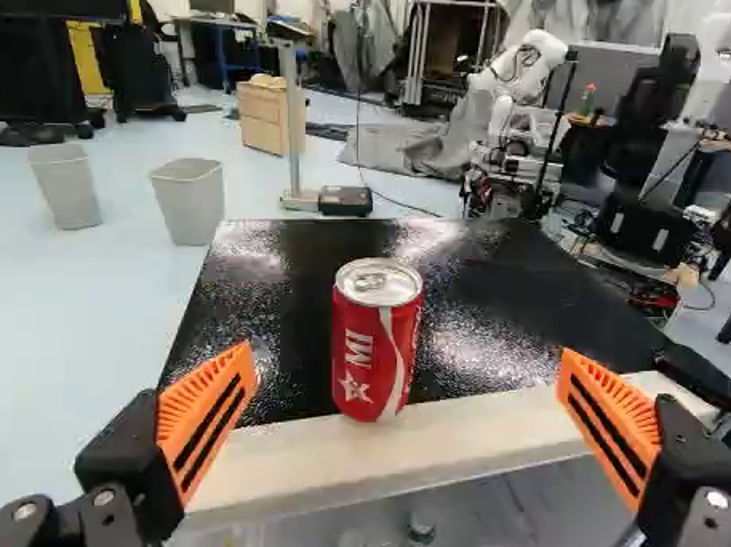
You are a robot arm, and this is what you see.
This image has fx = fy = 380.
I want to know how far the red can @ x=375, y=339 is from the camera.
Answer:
23.1cm
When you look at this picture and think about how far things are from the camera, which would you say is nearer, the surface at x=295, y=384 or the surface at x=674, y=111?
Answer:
the surface at x=295, y=384
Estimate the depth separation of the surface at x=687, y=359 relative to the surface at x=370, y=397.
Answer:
5.7cm
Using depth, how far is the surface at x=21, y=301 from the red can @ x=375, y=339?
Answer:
200.1cm
